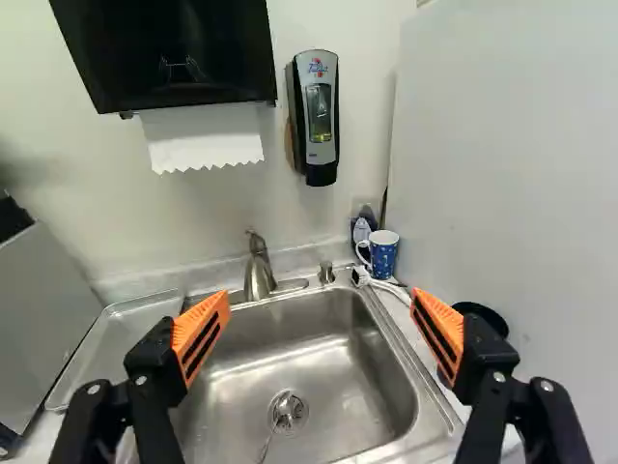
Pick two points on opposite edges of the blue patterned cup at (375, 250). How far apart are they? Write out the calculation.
Physical size ≈ 14.0 cm
Endpoints: (372, 273), (379, 230)
Apparent size = √((379 − 372)² + (273 − 230)²) = 44 px
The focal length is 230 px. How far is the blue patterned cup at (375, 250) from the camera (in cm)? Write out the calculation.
Depth = focal length × physical size ÷ apparent size = 230 × 14.0 ÷ 44 = 73.2 cm
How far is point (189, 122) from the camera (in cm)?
40.2
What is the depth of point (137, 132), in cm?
53.8
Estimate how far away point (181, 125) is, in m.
0.398
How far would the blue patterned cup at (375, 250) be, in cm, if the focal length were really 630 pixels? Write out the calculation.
Depth = focal length × physical size ÷ apparent size = 630 × 14.0 ÷ 44 = 200.5 cm
